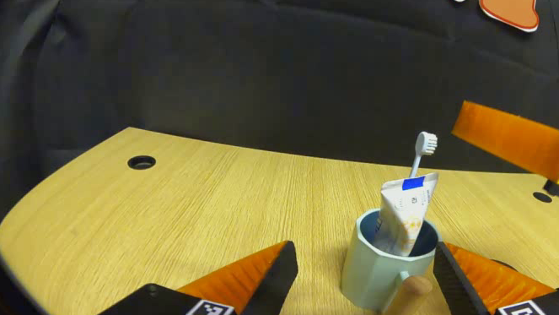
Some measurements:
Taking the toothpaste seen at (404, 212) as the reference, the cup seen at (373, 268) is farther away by 40 millimeters.
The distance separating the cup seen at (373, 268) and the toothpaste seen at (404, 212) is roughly 79 millimeters.
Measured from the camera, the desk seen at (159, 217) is 372 millimeters away.
